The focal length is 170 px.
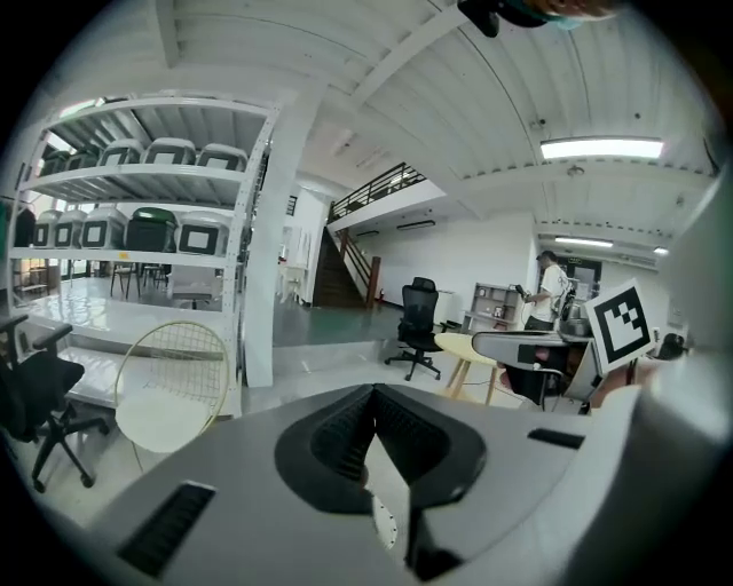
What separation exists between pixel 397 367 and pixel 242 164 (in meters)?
2.324

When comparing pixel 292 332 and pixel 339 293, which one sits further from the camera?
pixel 339 293

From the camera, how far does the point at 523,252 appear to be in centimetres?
244.5

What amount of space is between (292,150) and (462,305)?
147.40 inches

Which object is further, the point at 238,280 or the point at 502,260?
the point at 502,260

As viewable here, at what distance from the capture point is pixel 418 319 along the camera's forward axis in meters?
2.138

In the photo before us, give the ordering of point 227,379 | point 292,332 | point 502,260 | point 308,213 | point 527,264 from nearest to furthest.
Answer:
point 227,379 → point 292,332 → point 527,264 → point 502,260 → point 308,213

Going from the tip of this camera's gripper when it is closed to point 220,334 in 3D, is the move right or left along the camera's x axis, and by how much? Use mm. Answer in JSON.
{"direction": "left", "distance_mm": 856}

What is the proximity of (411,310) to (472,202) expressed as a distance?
238.2 cm

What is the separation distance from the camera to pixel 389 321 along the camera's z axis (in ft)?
10.484

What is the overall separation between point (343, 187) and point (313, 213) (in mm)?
4494

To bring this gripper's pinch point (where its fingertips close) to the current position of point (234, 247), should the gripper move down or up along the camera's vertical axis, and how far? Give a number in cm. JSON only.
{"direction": "up", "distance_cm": 28.1}

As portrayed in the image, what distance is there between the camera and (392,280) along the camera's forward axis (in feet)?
17.137

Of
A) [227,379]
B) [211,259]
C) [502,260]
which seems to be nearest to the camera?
[227,379]

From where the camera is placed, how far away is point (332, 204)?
693.6cm

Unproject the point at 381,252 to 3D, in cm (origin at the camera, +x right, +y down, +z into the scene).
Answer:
(42.1, -149.4, 568.6)

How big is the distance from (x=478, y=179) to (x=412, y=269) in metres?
2.788

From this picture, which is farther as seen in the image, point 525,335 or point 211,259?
point 211,259

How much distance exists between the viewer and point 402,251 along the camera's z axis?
4939mm

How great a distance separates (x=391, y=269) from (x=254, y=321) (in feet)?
14.904

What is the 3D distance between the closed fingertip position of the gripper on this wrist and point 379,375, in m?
1.845

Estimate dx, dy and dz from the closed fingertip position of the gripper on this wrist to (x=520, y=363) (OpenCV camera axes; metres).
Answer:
(0.149, 0.016, 0.029)

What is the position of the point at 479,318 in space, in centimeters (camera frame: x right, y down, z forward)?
(209.8, 42.3, 296.5)

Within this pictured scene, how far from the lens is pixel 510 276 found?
2.651m

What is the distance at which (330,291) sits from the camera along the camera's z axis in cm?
400.0

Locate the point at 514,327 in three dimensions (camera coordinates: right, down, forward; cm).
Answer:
(257.3, 55.5, 250.4)

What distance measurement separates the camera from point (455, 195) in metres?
2.406
